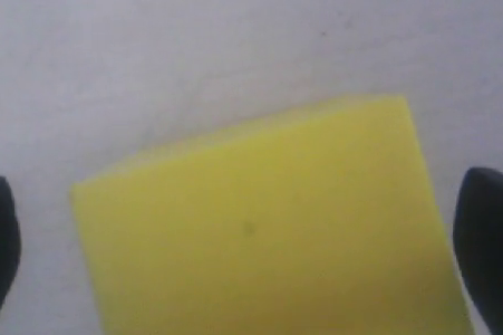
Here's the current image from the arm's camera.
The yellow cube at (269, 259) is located 3.1 centimetres from the end effector's fingertips.
